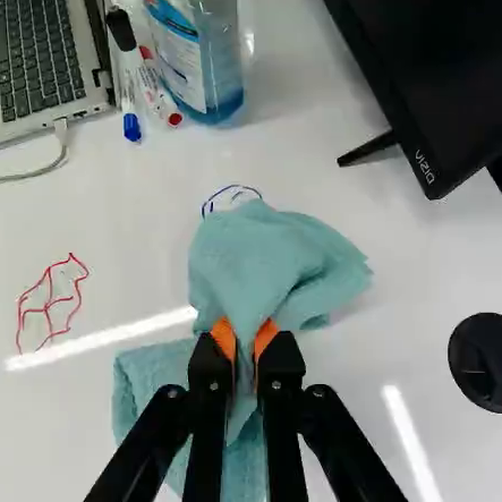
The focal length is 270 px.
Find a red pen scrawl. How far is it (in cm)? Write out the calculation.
Pixel: (51, 303)
Endpoints: (16, 343), (87, 268)
Size in pixels = √((87 - 16)² + (343 - 268)²) = 103 px
True size ≈ 9.9 cm
Distance = focal length · true size / size in pixels = 270 · 9.9 / 103 = 26.0 cm
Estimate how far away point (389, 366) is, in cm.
25.0
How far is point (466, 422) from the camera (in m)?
0.237
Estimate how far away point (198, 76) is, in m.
0.256
